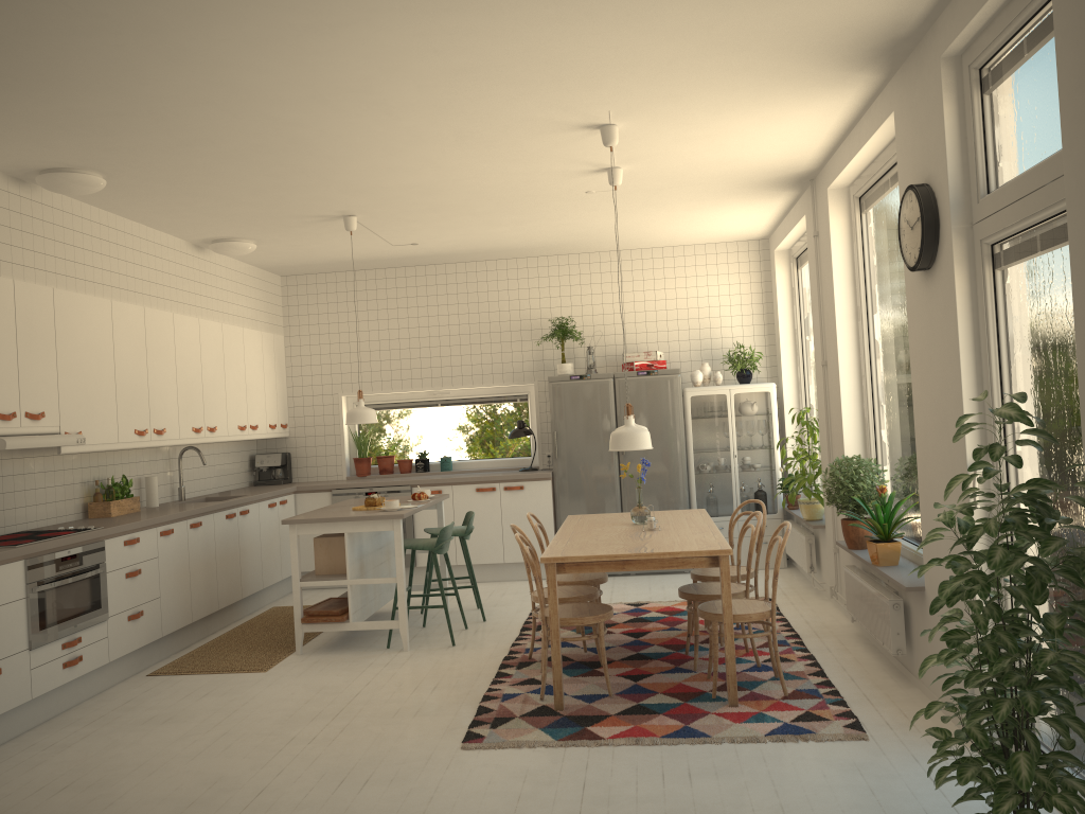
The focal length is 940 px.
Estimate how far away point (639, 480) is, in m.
5.438
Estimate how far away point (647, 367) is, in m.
8.281
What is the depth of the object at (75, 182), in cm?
517.2
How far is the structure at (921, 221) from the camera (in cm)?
402.8
